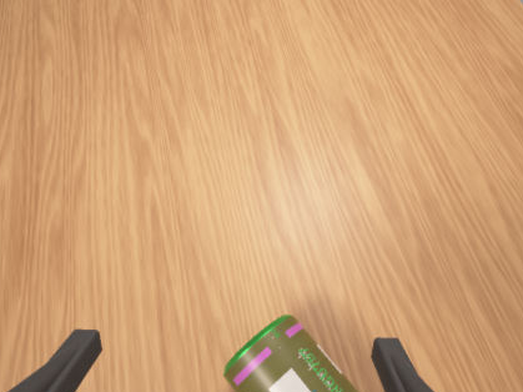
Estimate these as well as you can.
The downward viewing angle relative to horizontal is 60°.
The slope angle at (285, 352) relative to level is 17°.
